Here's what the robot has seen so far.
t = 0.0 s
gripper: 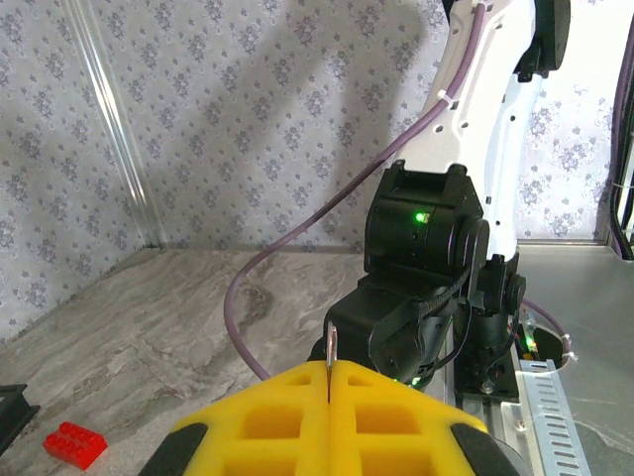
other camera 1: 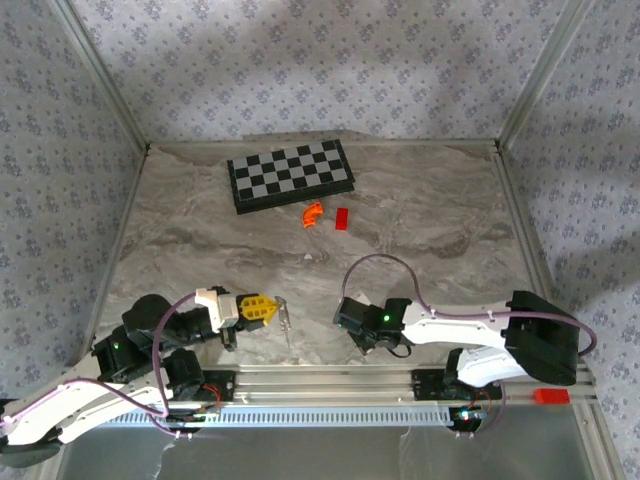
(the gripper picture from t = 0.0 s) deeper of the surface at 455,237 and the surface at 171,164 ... surface at 171,164
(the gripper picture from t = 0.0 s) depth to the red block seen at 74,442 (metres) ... 0.44
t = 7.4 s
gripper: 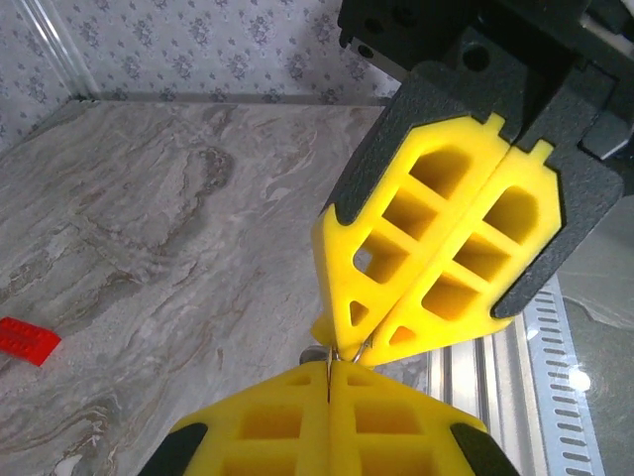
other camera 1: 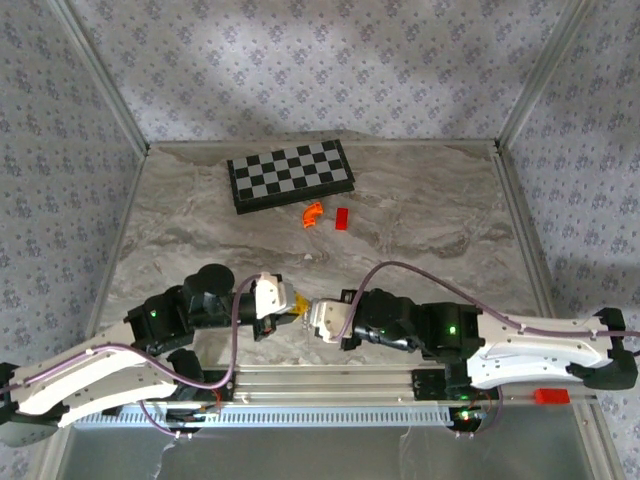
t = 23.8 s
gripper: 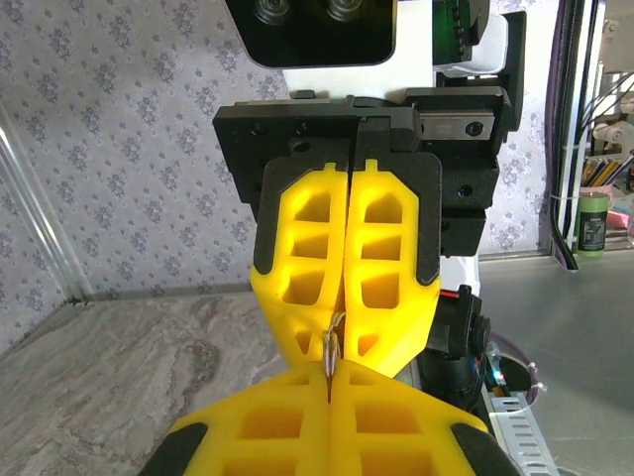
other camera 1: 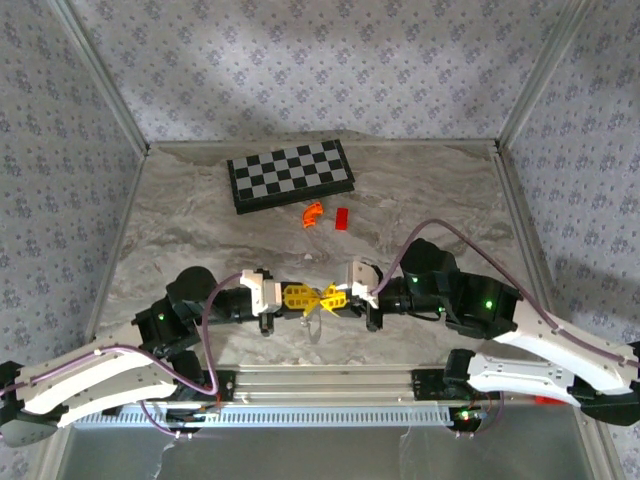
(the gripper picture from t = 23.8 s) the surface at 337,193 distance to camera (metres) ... 0.11
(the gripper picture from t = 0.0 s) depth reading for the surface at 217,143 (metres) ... 0.86
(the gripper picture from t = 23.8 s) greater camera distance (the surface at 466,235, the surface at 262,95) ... surface at 262,95
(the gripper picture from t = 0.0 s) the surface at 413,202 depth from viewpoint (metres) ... 0.28
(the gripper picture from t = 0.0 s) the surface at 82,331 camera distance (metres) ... 0.66
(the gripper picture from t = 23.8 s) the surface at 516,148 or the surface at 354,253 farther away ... surface at 516,148
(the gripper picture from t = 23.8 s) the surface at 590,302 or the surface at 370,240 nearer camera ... surface at 370,240
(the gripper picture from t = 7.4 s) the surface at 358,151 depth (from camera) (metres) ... 0.09
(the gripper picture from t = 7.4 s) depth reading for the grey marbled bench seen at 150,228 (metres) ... 0.51
